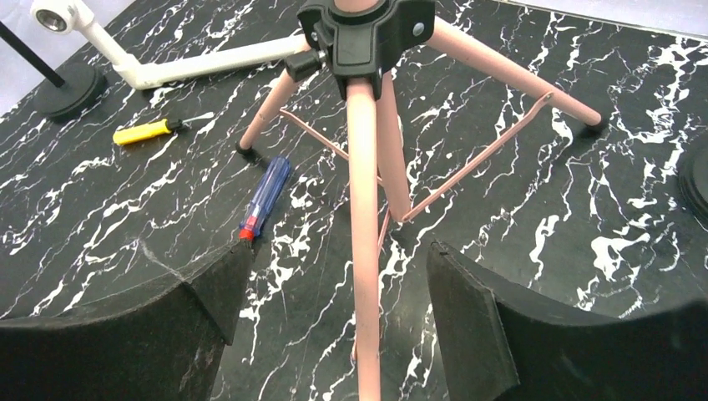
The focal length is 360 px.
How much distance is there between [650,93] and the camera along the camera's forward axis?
1.260 feet

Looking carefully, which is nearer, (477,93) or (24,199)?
(477,93)

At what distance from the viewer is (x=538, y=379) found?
0.202 ft

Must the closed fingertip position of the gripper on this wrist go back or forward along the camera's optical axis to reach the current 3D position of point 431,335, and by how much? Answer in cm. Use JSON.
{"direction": "forward", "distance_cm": 16.9}

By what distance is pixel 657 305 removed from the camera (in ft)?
0.966

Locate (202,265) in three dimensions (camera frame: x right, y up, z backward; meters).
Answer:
(-0.047, -0.019, -0.111)

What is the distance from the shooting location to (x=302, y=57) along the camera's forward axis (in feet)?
0.513

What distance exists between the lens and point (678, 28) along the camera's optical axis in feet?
1.361

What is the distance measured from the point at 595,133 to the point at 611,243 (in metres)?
0.124

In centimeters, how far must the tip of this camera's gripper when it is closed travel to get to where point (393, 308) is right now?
20.7

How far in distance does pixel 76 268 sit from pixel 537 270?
51.0 cm

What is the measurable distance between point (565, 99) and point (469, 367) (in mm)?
269

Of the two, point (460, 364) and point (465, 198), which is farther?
point (465, 198)

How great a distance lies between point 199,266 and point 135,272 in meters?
0.364

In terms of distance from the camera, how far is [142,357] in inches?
2.86

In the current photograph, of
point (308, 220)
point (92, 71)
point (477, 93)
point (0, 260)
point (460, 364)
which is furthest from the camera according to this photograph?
point (92, 71)

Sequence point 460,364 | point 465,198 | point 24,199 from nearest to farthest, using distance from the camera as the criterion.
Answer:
point 460,364 → point 465,198 → point 24,199

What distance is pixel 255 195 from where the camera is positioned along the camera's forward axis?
0.405m

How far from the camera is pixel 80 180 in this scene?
49.6 cm

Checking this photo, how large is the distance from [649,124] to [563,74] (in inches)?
4.08

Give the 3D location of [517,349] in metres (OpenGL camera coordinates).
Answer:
(0.031, -0.028, -0.069)

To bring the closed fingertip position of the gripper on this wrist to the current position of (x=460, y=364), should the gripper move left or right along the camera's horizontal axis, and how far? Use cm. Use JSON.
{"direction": "right", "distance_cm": 3.8}

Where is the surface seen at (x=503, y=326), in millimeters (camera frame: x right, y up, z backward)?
(31, -25, -75)

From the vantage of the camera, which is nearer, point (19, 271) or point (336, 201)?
point (336, 201)

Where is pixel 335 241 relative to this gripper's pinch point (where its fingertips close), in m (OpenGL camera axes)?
(-0.012, -0.021, -0.230)

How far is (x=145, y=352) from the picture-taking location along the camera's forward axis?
0.241ft

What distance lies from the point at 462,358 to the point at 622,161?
35.8 centimetres
